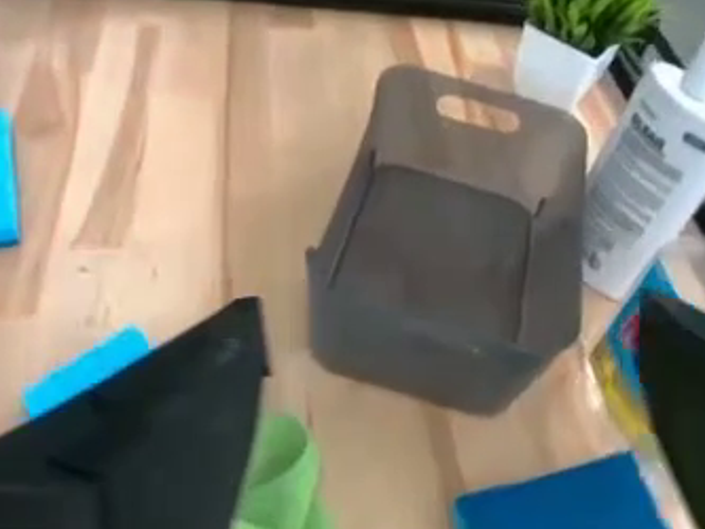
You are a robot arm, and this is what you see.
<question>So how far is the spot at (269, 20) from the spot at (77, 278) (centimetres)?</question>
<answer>about 29.8 cm</answer>
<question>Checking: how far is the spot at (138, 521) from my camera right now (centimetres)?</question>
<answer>about 6.8 cm</answer>
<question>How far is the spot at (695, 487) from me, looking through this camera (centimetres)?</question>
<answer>about 8.9 cm</answer>
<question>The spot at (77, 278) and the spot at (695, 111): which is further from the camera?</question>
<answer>the spot at (77, 278)</answer>
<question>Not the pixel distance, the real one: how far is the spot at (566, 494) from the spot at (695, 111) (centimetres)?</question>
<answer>about 20.7 cm</answer>
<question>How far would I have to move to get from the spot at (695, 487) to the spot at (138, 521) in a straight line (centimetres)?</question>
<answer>about 6.8 cm</answer>
